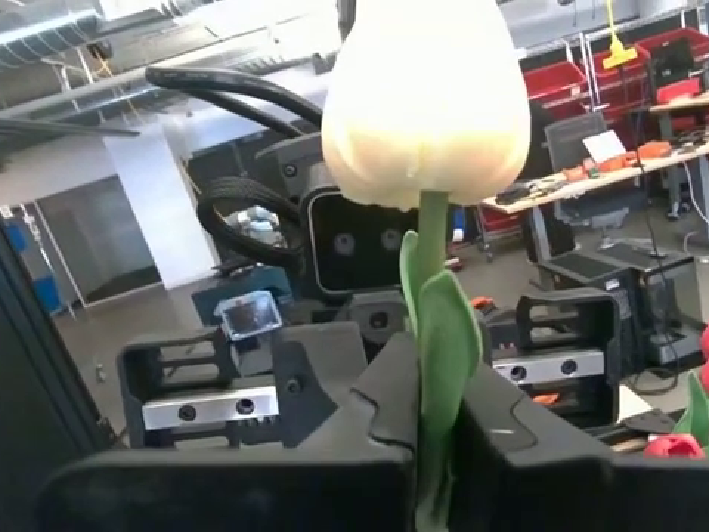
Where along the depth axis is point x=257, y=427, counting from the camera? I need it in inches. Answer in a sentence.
Point x=257, y=427 is at a depth of 7.0 in.
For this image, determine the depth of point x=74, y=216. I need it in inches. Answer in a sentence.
From the lens, point x=74, y=216 is about 187.3 in away.
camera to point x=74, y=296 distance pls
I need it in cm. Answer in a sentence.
The distance from the camera to point x=74, y=296 is 474.2 cm.
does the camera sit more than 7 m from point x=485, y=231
No.
